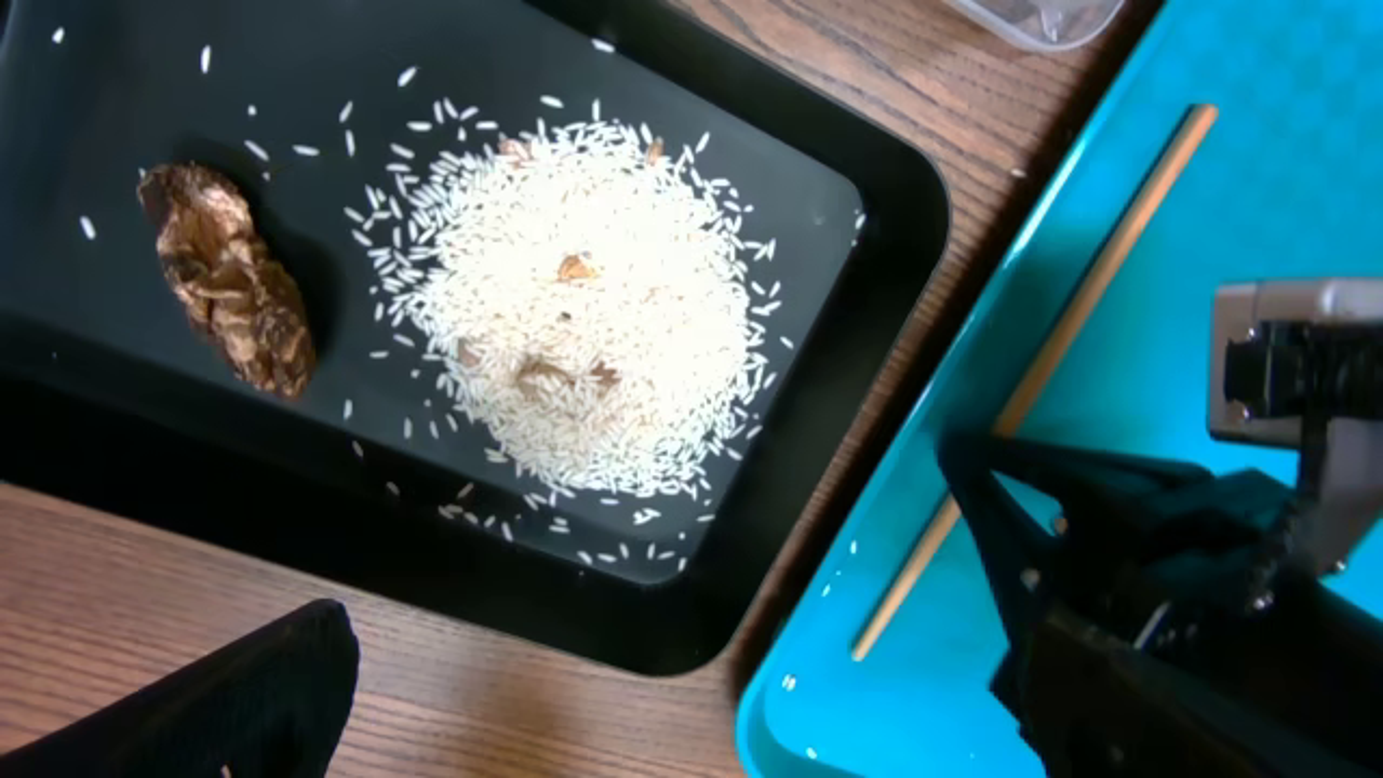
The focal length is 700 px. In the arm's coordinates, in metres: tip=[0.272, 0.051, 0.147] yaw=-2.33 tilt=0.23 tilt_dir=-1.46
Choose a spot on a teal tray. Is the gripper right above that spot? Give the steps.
Teal tray: pixel (1269, 212)
Going straight down, the gripper lands at: (625, 372)
Offset right in the picture ≈ 0.240 m
Offset up in the picture ≈ 0.053 m
Picture right, in the arm's axes = (cos(yaw), sin(yaw)) = (cos(-2.33), sin(-2.33)) = (-0.688, -0.725)
Picture up, in the arm's axes = (-sin(yaw), cos(yaw)) = (0.725, -0.688)
Move = offset right · picture right + offset up · picture up = 0.240 · (-0.688, -0.725) + 0.053 · (0.725, -0.688) = (-0.127, -0.210) m
New position = tip + move = (0.272, 0.051) + (-0.127, -0.210) = (0.145, -0.159) m
Length of the move = √((-0.127)² + (-0.210)²) = 0.245 m
Lined up (within 0.02 m)? 0.245 ≥ 0.02, so no
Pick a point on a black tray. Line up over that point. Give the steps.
Black tray: pixel (141, 435)
Going straight down, the gripper lands at: (625, 372)
Offset right in the picture ≈ -0.153 m
Offset up in the picture ≈ -0.017 m
Picture right, in the arm's axes = (cos(yaw), sin(yaw)) = (cos(-2.33), sin(-2.33)) = (-0.688, -0.725)
Picture up, in the arm's axes = (-sin(yaw), cos(yaw)) = (0.725, -0.688)
Move = offset right · picture right + offset up · picture up = -0.153 · (-0.688, -0.725) + (-0.017) · (0.725, -0.688) = (0.093, 0.123) m
New position = tip + move = (0.272, 0.051) + (0.093, 0.123) = (0.365, 0.174) m
Length of the move = √(0.093² + 0.123²) = 0.154 m
Lined up before moving (within 0.02 m)? 0.154 ≥ 0.02, so no
